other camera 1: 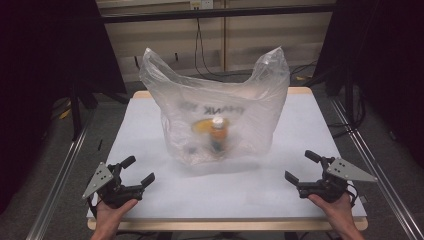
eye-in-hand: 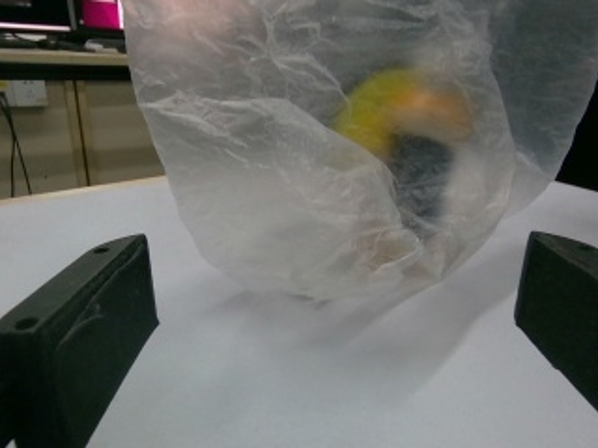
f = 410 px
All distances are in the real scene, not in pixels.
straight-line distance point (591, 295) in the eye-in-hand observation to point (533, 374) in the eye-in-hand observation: 181 mm.
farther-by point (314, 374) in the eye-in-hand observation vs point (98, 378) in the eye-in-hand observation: 149 mm.
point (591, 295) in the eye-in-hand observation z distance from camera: 73 mm.
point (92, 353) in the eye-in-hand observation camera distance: 67 mm.
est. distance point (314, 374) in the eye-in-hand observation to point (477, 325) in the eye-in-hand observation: 113 mm.
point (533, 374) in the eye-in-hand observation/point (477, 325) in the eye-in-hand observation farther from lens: Point (477, 325) in the eye-in-hand observation.
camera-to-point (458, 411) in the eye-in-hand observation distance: 199 mm.
